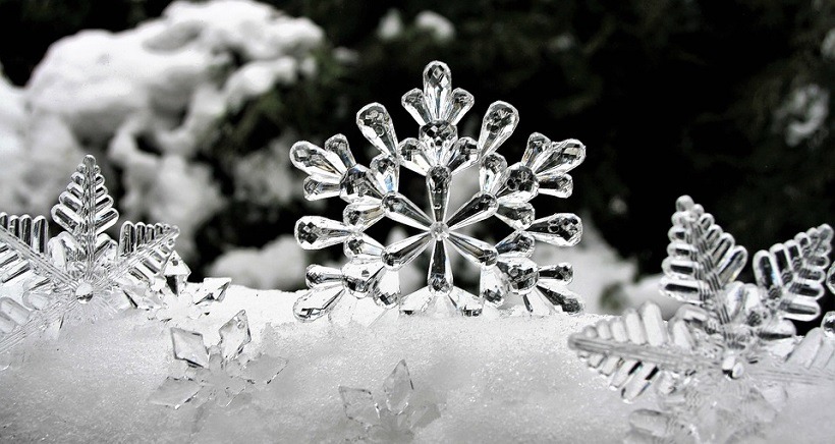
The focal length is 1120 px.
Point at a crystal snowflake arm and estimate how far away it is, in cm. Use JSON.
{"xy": [635, 349], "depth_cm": 34.7}
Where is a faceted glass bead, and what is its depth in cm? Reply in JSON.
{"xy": [437, 88], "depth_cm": 40.7}
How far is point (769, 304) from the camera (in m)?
0.35
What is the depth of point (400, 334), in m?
0.40
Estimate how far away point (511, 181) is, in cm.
40.3
